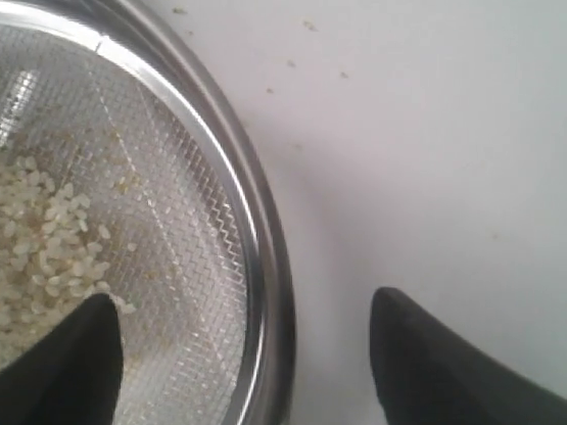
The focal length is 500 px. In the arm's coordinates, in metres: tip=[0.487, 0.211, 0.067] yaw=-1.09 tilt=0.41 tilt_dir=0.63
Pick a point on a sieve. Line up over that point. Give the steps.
Sieve: at (84, 86)
Spot straight below the gripper: (243, 321)
Offset right in the picture: about -0.056 m
Offset up in the picture: about 0.079 m
Picture right, in the arm's axes = (cos(yaw), sin(yaw)) = (cos(-1.09), sin(-1.09)) = (0.462, -0.887)
Picture up, in the arm's axes = (-sin(yaw), cos(yaw)) = (0.887, 0.462)
Move = offset right * picture right + offset up * picture up = -0.056 * (0.462, -0.887) + 0.079 * (0.887, 0.462) = (0.044, 0.086) m
New position = tip + move = (0.487, 0.211) + (0.044, 0.086) = (0.531, 0.297) m
Distance to move = sqrt(0.044^2 + 0.086^2) = 0.097 m
Lined up before moving (within 0.02 m)? 0.097 >= 0.02, so no
